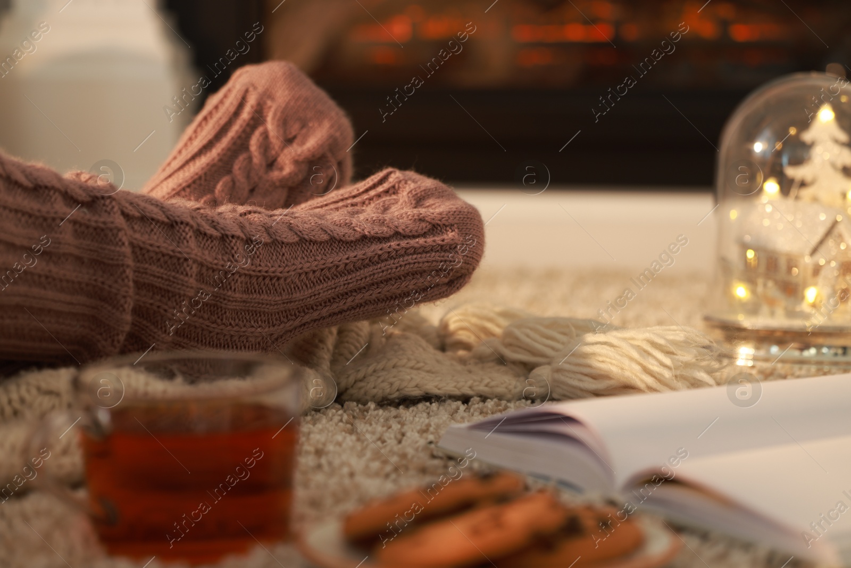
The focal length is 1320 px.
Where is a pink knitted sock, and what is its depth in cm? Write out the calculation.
Location: (259, 143)
Opposite edges: (142, 191), (344, 116)
Size in the image = sqrt((344 - 142)**2 + (191 - 116)**2) = 215 px
Real size ~ 14.0 cm
Distance = focal length * real size / size in the image = 1320 * 14.0 / 215 = 86.0 cm
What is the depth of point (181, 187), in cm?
83.6
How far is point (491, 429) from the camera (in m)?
0.63
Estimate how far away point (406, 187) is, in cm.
77.7
